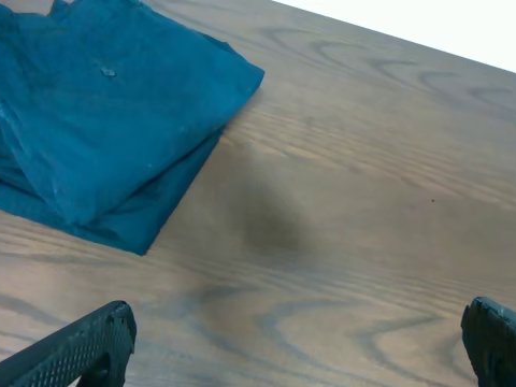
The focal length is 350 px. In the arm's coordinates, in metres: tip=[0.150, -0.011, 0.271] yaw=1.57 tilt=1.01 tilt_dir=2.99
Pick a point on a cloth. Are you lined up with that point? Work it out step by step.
Cloth: pixel (100, 91)
Where the gripper would land, going straight down: (223, 376)
Gap right in the picture ≈ -0.167 m
Gap up in the picture ≈ 0.261 m
Picture right, in the arm's axes = (cos(yaw), sin(yaw)) = (cos(1.57), sin(1.57)) = (0.001, 1.000)
Picture up, in the arm's axes = (-sin(yaw), cos(yaw)) = (-1.000, 0.001)
Move = gap right · picture right + gap up · picture up = -0.167 · (0.001, 1.000) + 0.261 · (-1.000, 0.001) = (-0.261, -0.167) m
New position = tip + move = (0.150, -0.011) + (-0.261, -0.167) = (-0.111, -0.178) m
Length of the move = √((-0.261)² + (-0.167)²) = 0.310 m
Lined up (within 0.02 m)? 0.310 ≥ 0.02, so no
